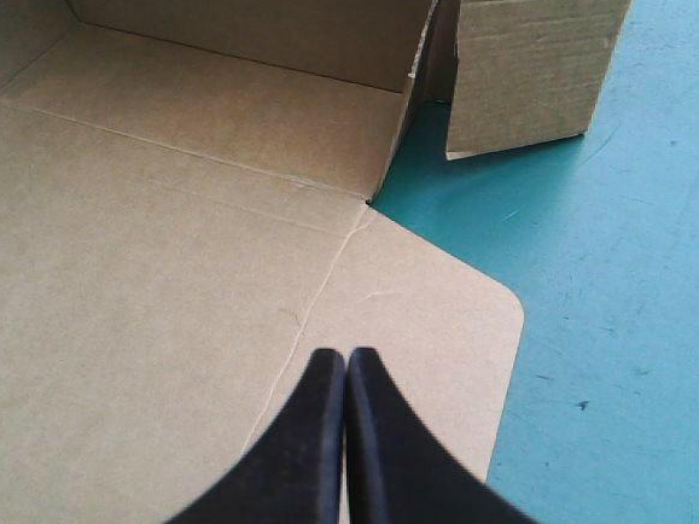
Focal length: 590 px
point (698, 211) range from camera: 331 millimeters
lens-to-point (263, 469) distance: 78 millimeters
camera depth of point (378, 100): 393 millimeters
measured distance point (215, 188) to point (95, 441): 153 millimeters
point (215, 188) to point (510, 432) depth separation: 87 millimeters
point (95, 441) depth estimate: 269 millimeters
